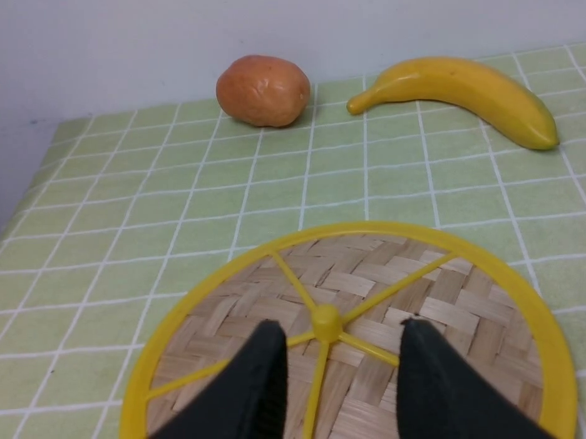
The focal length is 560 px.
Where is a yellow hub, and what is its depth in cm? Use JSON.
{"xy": [326, 317], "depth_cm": 27.9}
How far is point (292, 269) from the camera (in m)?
0.328
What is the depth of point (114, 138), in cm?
51.2
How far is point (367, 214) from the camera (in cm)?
36.7
